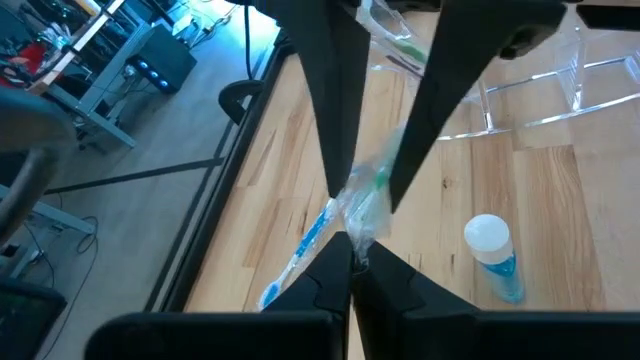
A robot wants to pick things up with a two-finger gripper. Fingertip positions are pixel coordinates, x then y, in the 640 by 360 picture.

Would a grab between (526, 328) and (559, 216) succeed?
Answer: No

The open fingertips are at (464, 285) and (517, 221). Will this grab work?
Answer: Yes

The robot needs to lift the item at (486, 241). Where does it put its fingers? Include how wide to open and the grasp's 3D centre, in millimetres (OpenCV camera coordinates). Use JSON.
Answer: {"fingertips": [[457, 265], [533, 247]], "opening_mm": 44, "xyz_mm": [105, 45, 197]}

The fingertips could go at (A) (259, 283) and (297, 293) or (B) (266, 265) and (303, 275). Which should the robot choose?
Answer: A

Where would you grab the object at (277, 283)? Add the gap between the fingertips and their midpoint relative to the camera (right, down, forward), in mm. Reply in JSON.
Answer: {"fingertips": [[269, 279], [289, 293]], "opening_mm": 34, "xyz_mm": [-45, 107, 336]}

